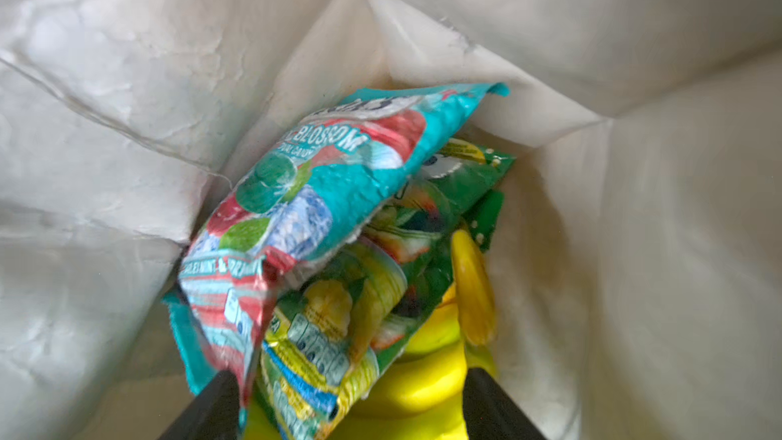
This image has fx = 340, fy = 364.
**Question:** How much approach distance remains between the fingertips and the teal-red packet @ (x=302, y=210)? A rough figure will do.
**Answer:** Around 4 cm

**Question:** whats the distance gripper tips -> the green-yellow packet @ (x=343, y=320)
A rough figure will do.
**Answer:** Around 5 cm

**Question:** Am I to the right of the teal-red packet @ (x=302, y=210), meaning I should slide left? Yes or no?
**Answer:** Yes

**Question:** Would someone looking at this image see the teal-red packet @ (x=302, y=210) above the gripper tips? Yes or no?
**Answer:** Yes

